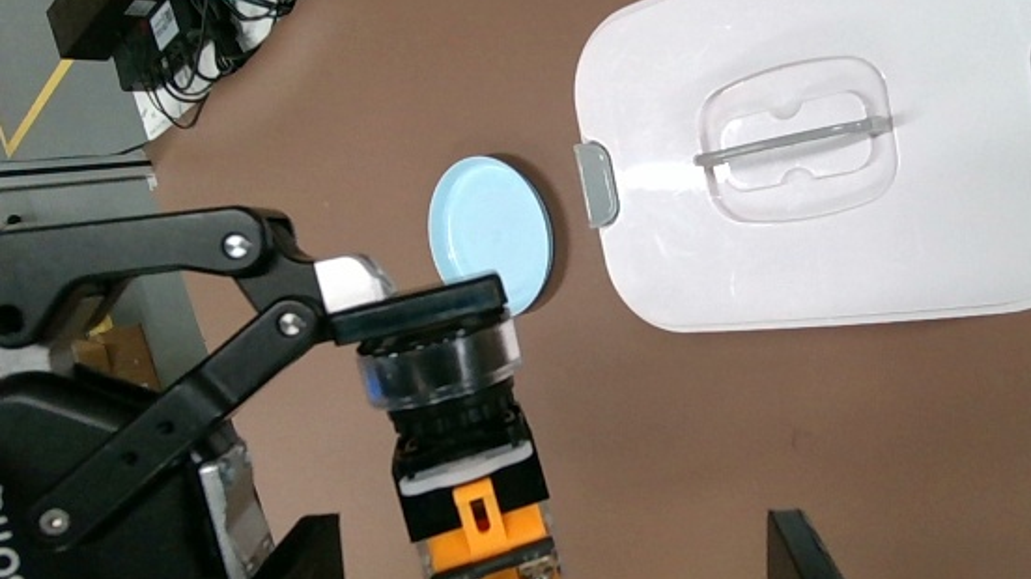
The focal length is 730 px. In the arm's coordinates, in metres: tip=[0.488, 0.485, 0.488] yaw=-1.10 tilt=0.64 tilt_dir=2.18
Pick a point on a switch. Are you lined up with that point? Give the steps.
Switch: pixel (467, 467)
Where the gripper would land if lowered straight down: (554, 525)
Gap right in the picture ≈ -0.013 m
Gap up in the picture ≈ 0.017 m
Picture right, in the arm's axes = (cos(yaw), sin(yaw)) = (cos(-1.10), sin(-1.10)) = (0.454, -0.891)
Picture up, in the arm's axes = (-sin(yaw), cos(yaw)) = (0.891, 0.454)
Move = gap right · picture right + gap up · picture up = -0.013 · (0.454, -0.891) + 0.017 · (0.891, 0.454) = (0.009, 0.019) m
New position = tip + move = (0.488, 0.485) + (0.009, 0.019) = (0.497, 0.504) m
Distance to move = √(0.009² + 0.019²) = 0.021 m
Lined up (within 0.02 m)? 0.021 ≥ 0.02, so no
